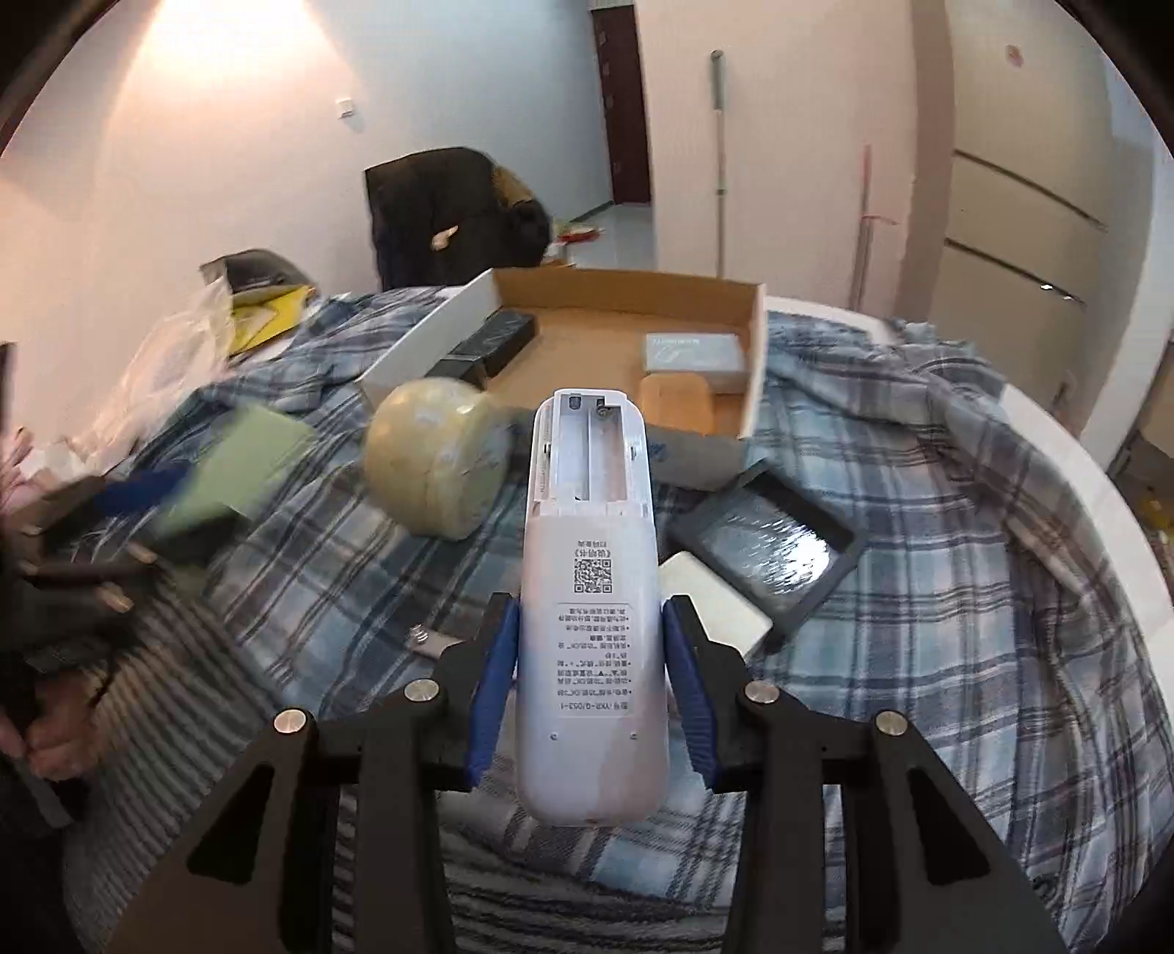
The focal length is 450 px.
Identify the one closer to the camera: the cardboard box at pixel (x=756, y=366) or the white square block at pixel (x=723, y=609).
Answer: Closer: the white square block
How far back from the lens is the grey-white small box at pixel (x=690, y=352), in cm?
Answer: 27.7 centimetres or so.
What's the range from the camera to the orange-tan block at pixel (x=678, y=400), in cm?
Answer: The orange-tan block at pixel (x=678, y=400) sits about 24.8 centimetres away.
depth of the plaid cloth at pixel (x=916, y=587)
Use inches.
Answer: It's about 6.6 inches away.
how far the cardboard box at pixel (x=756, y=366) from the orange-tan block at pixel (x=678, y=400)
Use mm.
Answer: Just about 49 millimetres.
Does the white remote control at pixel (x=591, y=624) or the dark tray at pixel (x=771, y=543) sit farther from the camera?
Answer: the dark tray
